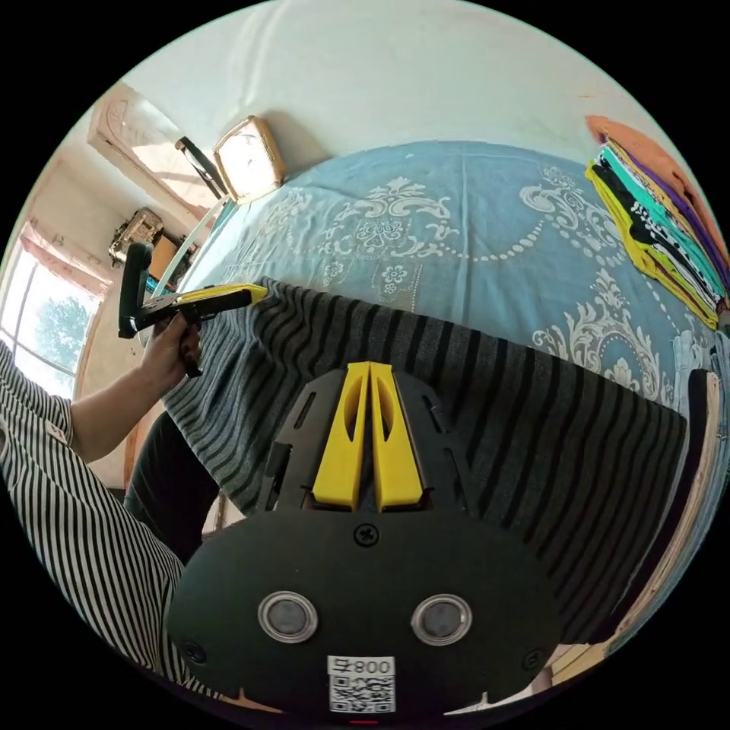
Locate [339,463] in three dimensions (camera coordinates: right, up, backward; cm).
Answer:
(-1.0, -3.2, -6.7)

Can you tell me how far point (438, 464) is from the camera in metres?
0.067

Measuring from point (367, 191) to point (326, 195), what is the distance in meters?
0.112

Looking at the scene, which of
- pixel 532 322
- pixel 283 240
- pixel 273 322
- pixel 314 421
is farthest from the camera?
pixel 283 240

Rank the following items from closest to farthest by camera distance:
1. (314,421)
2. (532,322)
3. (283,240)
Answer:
(314,421), (532,322), (283,240)

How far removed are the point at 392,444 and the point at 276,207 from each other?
0.672 metres

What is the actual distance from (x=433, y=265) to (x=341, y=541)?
262mm

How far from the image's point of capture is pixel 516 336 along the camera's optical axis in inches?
6.67

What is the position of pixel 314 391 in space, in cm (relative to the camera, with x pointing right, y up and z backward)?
(-2.5, -1.0, -9.5)

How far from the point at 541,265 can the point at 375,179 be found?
0.359 m

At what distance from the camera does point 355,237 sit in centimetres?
29.2

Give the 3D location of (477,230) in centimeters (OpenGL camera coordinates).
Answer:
(14.2, 18.1, -21.8)

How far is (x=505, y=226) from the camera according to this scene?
0.674 feet

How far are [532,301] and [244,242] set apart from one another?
648 millimetres

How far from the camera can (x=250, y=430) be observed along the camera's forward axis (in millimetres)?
222

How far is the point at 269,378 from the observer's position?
240 mm

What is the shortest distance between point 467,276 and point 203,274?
0.746 meters

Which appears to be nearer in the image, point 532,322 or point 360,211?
point 532,322

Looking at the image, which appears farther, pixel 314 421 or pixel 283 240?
pixel 283 240

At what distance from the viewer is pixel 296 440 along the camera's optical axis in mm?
73

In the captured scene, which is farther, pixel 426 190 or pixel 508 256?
pixel 426 190

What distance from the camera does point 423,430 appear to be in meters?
0.079

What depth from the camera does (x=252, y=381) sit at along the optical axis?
9.50 inches
